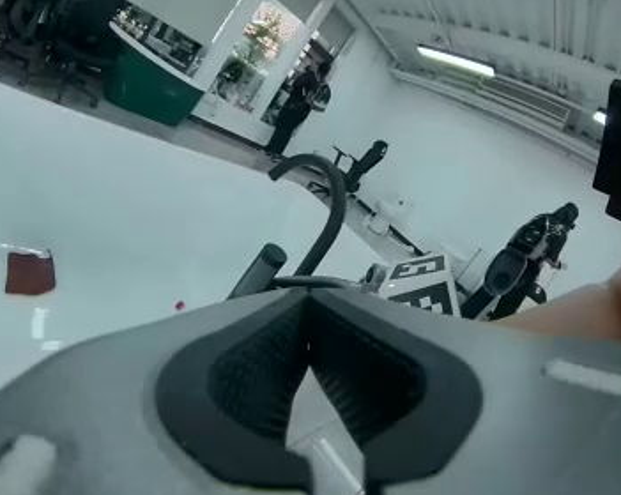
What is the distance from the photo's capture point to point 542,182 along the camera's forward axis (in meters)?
2.948

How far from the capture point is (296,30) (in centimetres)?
281.6

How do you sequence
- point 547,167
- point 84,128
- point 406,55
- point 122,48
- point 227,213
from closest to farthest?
point 84,128, point 227,213, point 122,48, point 547,167, point 406,55

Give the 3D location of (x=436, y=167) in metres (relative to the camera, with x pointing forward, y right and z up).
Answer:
(3.888, 2.026, 1.188)

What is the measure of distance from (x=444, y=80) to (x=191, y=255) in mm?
4517

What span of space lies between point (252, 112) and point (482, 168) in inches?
139.21

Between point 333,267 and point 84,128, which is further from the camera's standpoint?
point 333,267

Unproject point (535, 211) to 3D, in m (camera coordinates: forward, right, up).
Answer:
(3.044, 3.050, 0.283)

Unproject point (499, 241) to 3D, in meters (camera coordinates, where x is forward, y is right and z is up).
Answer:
(3.378, 2.630, -0.059)

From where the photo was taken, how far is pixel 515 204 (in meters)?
3.204

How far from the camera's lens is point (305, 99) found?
341.5cm

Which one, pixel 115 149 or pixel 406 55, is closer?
pixel 115 149

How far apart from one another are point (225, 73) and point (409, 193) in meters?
3.377

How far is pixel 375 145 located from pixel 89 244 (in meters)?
3.311

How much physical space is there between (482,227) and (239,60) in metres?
4.124

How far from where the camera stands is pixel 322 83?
10.975 ft

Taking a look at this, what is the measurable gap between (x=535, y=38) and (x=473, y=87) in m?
1.572

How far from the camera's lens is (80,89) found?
1.560 metres

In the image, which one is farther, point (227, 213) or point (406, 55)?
point (406, 55)

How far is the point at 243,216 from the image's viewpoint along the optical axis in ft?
3.813

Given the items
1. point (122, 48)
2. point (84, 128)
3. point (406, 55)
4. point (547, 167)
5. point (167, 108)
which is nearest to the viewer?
point (84, 128)

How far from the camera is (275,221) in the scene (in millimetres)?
1298

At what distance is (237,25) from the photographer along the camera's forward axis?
2.389 meters
